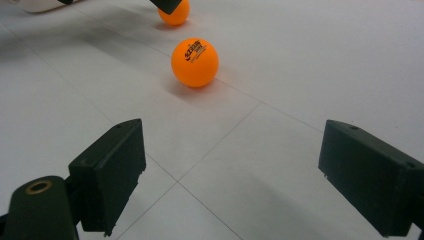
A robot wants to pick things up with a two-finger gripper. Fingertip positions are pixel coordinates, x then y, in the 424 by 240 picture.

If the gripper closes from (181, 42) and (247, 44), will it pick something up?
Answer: No

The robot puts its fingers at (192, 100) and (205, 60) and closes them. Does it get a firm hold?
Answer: Yes

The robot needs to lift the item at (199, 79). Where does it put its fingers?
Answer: [[154, 74], [241, 78]]

